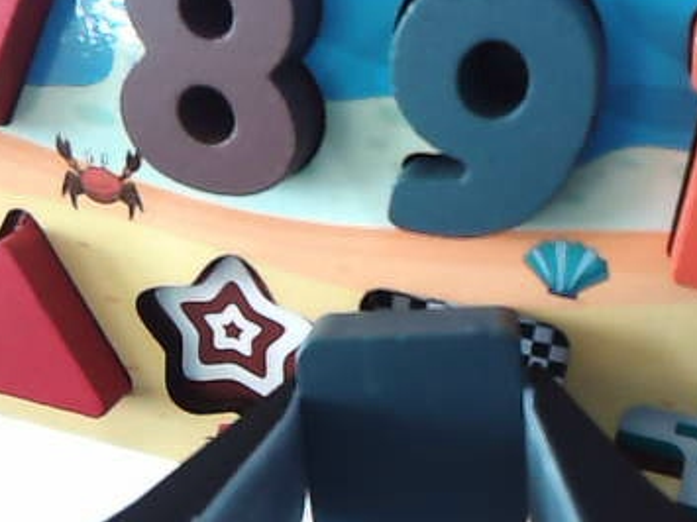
Operator: Range to the point at column 122, row 6, in m? Just the number.
Robot: 0.136
Operator: Depth reading at the cube, in m? Just the number.
Robot: 0.126
Operator: How far into the scene is the point at column 266, row 387, counting from the camera, in m? Just the number.
Robot: 0.164
